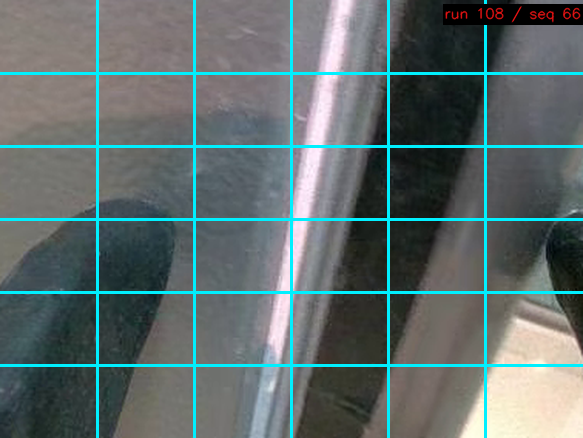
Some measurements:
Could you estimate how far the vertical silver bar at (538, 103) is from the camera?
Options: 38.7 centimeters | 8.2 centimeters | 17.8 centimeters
8.2 centimeters
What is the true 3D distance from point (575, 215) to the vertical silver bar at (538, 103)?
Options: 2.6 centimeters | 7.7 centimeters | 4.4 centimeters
2.6 centimeters
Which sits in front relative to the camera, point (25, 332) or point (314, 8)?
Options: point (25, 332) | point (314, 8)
point (25, 332)
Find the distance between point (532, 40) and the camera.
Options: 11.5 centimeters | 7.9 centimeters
7.9 centimeters
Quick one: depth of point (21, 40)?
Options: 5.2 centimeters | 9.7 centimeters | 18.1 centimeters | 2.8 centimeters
9.7 centimeters
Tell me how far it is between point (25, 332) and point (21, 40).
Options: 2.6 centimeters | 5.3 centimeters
5.3 centimeters
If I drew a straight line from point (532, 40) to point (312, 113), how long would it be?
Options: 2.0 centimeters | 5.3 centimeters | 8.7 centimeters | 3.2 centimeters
3.2 centimeters
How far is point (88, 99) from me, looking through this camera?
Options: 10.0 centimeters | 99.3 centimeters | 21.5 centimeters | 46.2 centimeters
10.0 centimeters
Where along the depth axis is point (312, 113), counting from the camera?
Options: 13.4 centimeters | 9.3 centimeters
9.3 centimeters
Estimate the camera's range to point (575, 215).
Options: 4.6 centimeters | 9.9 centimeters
9.9 centimeters
